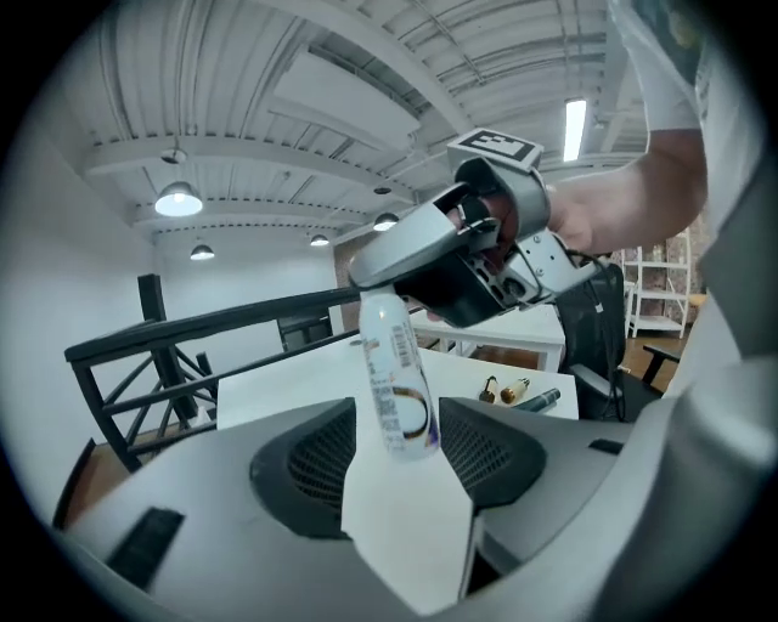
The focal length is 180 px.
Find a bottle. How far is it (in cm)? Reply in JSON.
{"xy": [398, 380], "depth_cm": 11.9}
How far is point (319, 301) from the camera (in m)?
0.769
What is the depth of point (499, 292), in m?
0.145
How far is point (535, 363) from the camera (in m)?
1.671
